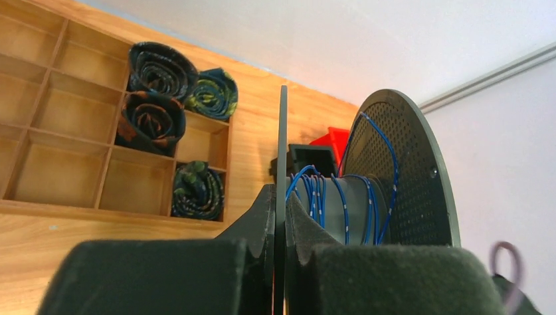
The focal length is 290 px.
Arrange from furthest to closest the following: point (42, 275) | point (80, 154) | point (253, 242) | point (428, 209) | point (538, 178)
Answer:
point (538, 178) > point (80, 154) > point (42, 275) > point (428, 209) > point (253, 242)

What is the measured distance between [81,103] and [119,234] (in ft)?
0.63

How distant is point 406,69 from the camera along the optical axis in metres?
0.72

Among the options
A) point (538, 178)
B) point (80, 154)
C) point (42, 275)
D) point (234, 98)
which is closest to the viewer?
point (42, 275)

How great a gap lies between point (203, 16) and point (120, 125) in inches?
10.27

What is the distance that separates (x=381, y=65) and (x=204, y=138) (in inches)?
18.41

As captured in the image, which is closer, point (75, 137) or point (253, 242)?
point (253, 242)

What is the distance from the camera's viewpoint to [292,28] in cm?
55.7

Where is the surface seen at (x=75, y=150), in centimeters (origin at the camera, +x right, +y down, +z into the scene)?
(-26.4, -0.9, 37.4)

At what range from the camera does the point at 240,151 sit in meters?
0.55

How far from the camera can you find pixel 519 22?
23.57 inches

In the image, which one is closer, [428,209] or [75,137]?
[428,209]

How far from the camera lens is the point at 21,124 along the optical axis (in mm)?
354

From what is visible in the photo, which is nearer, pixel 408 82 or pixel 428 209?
pixel 428 209

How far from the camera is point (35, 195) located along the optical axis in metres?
0.34

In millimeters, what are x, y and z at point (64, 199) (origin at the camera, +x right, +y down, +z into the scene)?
(-266, 52, 356)

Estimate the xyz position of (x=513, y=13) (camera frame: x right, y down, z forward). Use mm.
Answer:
(479, -293, 572)

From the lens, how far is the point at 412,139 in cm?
13.6

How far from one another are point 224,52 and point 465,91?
0.68 metres

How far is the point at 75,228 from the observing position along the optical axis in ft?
1.17

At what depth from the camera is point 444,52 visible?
0.67 metres

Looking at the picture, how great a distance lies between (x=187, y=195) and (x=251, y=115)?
0.25 metres

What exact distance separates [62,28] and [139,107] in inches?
5.52
